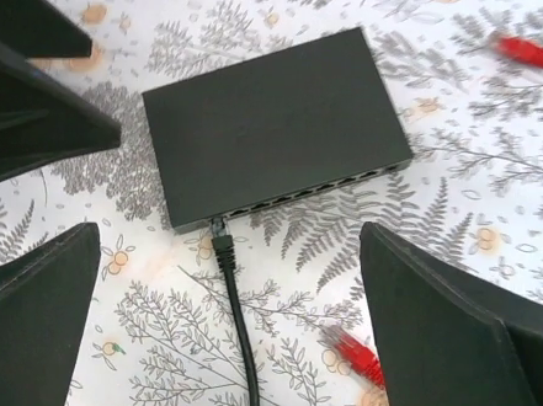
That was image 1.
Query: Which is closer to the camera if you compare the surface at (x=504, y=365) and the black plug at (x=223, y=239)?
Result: The surface at (x=504, y=365)
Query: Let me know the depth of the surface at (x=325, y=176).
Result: 31cm
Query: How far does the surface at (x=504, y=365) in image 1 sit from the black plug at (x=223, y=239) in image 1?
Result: 24cm
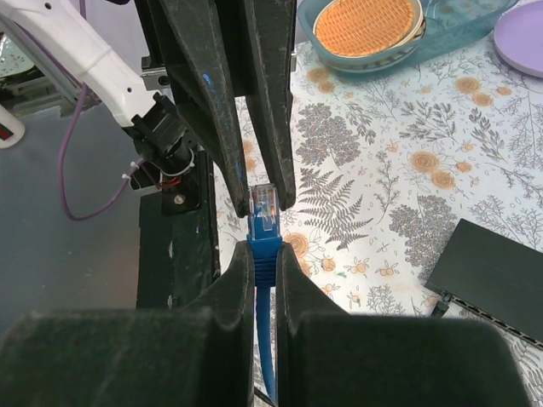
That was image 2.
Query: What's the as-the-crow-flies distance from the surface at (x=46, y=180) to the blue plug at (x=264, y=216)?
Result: 71cm
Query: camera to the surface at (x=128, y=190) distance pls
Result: 61cm
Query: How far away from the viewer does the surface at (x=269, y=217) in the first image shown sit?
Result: 33cm
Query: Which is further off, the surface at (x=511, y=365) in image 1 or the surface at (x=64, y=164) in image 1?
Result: The surface at (x=64, y=164) in image 1
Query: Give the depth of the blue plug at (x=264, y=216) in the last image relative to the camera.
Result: 13cm
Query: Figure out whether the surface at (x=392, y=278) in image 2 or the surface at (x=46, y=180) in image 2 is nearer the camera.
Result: The surface at (x=392, y=278) in image 2
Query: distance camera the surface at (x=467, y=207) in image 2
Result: 46cm
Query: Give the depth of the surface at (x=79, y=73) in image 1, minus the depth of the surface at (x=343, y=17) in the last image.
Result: -30cm
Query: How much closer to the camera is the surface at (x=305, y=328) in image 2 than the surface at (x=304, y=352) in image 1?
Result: 27cm
